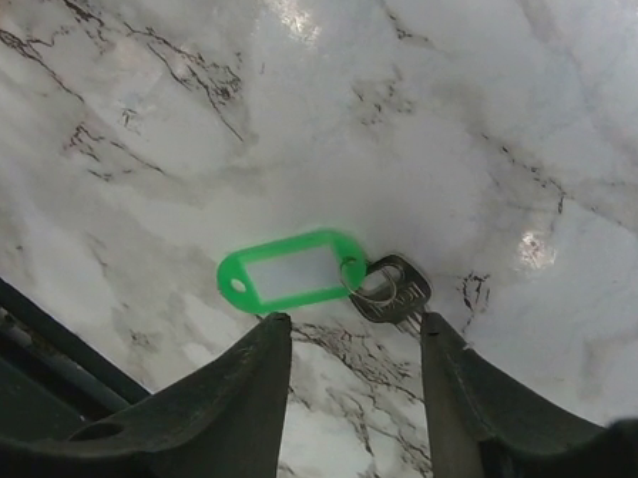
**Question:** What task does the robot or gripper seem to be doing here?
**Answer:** It seems to be reaching down to pick up a tagged key from a marbled surface.

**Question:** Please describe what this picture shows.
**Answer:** Two dark gripper fingers are open near a key attached by a ring to a green tag with a pale label, on a white and grey marble-patterned surface.

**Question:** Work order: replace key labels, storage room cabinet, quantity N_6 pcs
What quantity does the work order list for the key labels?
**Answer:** N_6 pcs

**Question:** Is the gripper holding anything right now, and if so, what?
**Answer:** Nothing appears to be held; the jaws are open.

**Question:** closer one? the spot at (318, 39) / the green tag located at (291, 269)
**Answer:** spot at (318, 39)

